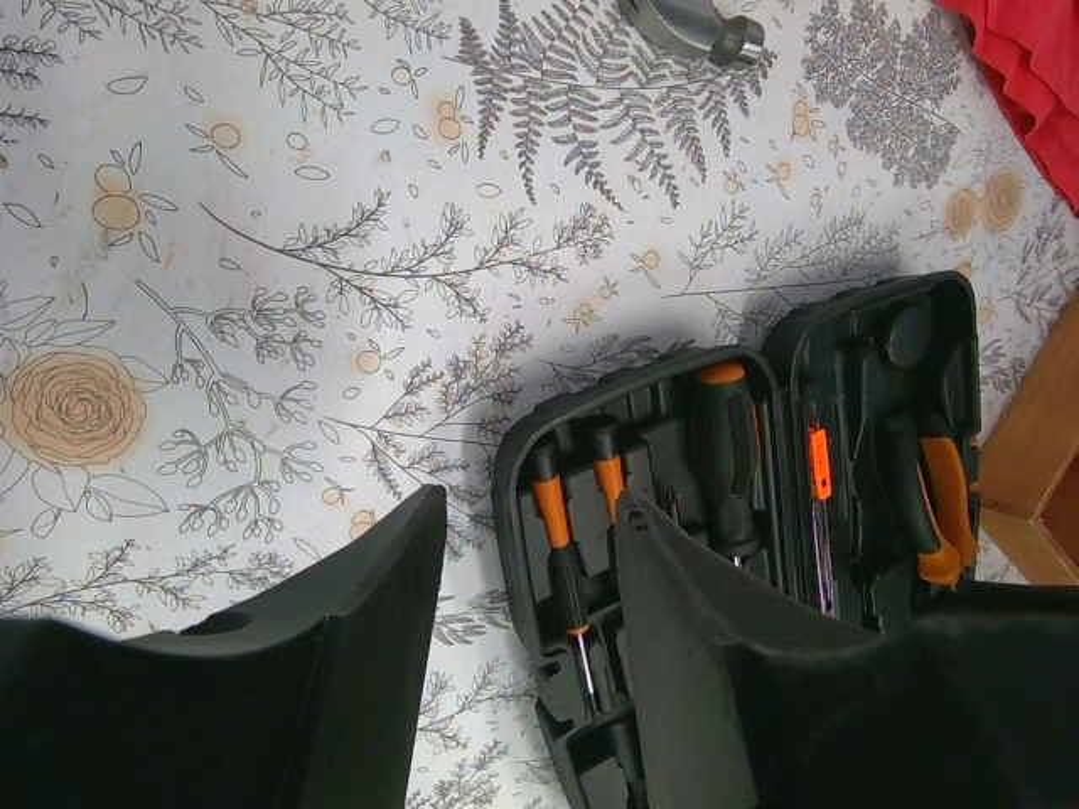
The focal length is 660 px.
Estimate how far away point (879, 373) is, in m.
0.358
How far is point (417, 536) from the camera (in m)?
0.115
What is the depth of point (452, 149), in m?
0.248
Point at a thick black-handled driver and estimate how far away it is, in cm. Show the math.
Position in the image: (725, 447)
Edge pixels: (693, 463), (759, 463)
Apparent size = 759 - 693 = 66 px
True size ≈ 3.1 cm
Depth = focal length · true size / apparent size = 660 · 3.1 / 66 = 31.0 cm
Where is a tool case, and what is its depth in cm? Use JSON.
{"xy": [864, 375], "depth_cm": 34.8}
